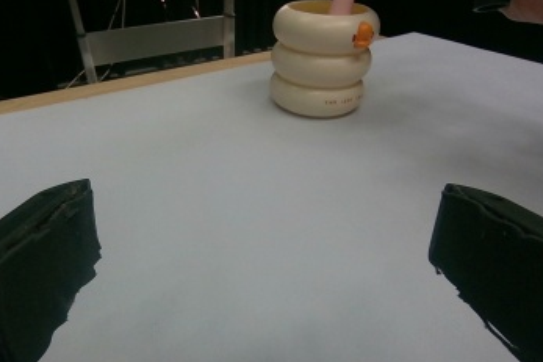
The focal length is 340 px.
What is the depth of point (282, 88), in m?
0.357
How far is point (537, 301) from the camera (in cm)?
6.2
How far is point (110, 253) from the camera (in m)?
0.213
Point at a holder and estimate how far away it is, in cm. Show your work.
Location: (323, 60)
Opposite edges: (271, 55), (369, 61)
Span in the image = √((369 − 271)² + (61 − 55)²) = 98 px
True span ≈ 9.7 cm
Depth = focal length × true span ÷ span in the image = 340 × 9.7 ÷ 98 = 33.7 cm
